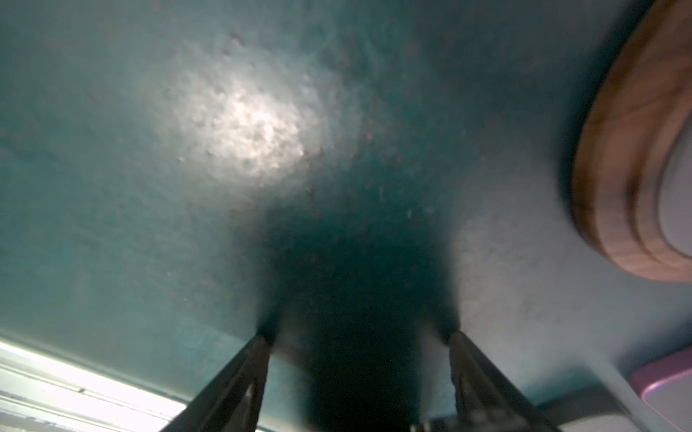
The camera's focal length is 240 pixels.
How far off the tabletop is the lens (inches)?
2.3 inches.
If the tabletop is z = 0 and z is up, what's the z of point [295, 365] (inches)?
0.0 inches.
